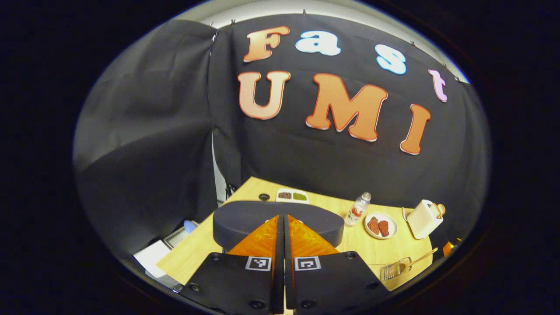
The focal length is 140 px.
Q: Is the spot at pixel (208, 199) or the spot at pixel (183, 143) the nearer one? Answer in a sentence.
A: Between the spot at pixel (208, 199) and the spot at pixel (183, 143), the one that comes first in depth is the spot at pixel (183, 143).
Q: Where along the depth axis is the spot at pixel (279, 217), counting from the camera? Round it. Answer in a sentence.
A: The spot at pixel (279, 217) has a depth from the camera of 0.14 meters.
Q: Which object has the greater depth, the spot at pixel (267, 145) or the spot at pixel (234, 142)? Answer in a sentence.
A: Comparing the spot at pixel (267, 145) with the spot at pixel (234, 142), the object at greater depth is the spot at pixel (234, 142).
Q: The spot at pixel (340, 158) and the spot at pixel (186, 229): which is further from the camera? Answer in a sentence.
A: Between the spot at pixel (340, 158) and the spot at pixel (186, 229), the one lying at greater depth is the spot at pixel (186, 229).
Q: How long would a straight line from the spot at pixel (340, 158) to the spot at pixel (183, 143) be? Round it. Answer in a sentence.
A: In the real scene, the spot at pixel (340, 158) and the spot at pixel (183, 143) are separated by 0.88 meters, point to point.
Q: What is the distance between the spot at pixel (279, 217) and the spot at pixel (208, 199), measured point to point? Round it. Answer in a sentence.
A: Measured point to point, the spot at pixel (279, 217) and the spot at pixel (208, 199) are 1.14 meters apart.
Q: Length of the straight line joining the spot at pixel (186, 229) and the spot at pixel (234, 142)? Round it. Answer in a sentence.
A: The actual distance between the spot at pixel (186, 229) and the spot at pixel (234, 142) is close to 0.86 meters.
